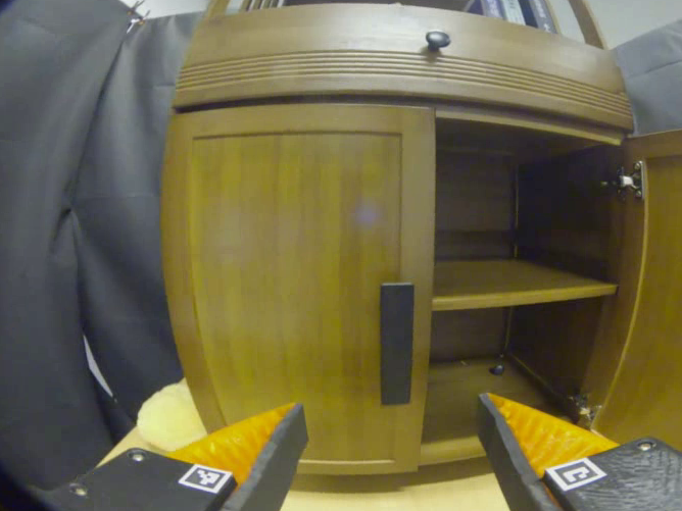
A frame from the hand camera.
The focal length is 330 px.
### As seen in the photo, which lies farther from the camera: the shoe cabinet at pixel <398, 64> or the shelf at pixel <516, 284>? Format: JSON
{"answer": "shelf"}

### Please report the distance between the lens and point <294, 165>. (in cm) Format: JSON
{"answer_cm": 30.7}

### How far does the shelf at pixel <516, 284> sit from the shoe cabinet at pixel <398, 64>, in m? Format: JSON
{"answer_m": 0.349}

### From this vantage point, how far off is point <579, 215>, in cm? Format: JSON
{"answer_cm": 42.0}

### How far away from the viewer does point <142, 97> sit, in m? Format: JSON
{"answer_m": 0.797}

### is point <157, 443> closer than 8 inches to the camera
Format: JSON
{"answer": false}

